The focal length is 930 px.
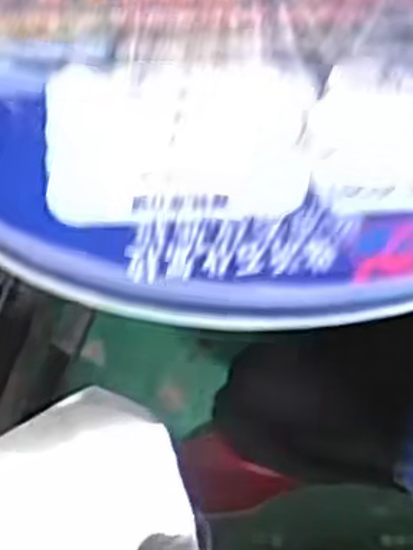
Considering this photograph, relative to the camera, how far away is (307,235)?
0.951ft

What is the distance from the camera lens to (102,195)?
28.3 cm

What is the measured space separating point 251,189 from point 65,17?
8.2cm

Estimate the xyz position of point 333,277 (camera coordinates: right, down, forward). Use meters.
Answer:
(0.039, 0.000, 0.288)

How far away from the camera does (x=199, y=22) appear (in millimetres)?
302

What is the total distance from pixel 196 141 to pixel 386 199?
0.206 feet

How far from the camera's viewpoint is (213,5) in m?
0.30

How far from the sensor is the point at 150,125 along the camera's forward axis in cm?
28.7

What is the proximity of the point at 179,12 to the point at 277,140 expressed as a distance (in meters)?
0.06

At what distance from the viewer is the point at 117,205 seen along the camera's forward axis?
0.28 meters

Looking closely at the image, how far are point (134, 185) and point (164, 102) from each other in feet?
0.09

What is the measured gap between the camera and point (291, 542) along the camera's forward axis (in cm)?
114.2

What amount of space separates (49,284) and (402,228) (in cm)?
10.9

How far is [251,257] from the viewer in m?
0.29

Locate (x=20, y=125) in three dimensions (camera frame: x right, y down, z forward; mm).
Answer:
(-59, -48, 296)

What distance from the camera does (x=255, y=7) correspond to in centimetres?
30.3

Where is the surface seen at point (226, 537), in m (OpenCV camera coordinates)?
(0.025, 0.305, 1.146)
